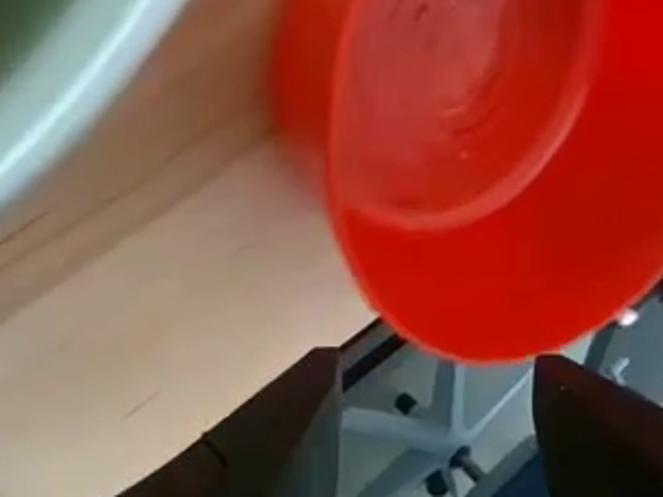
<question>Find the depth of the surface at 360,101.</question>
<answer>~6.3 inches</answer>
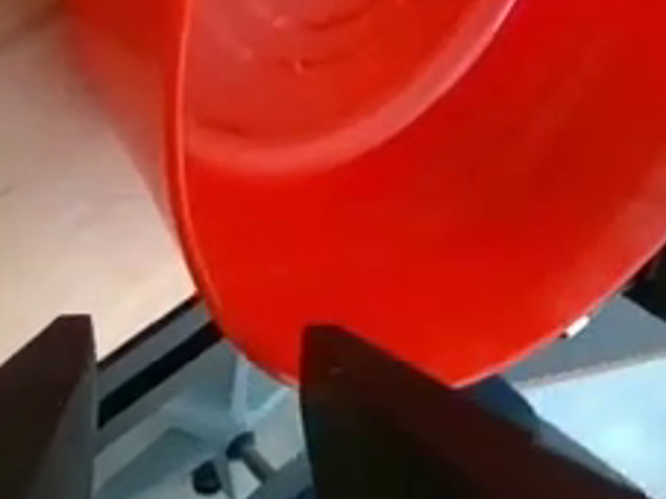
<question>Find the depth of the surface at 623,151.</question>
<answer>~6.6 inches</answer>
